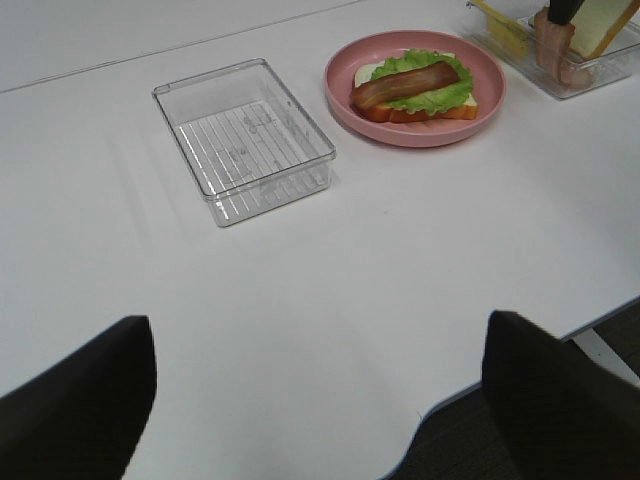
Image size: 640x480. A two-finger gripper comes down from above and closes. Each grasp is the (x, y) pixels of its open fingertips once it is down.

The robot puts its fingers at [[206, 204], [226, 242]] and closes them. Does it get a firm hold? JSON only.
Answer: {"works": false, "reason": "finger_hits_object"}

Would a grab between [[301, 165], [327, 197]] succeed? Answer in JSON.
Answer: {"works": true}

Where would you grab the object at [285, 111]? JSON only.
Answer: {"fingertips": [[175, 166], [195, 160]]}

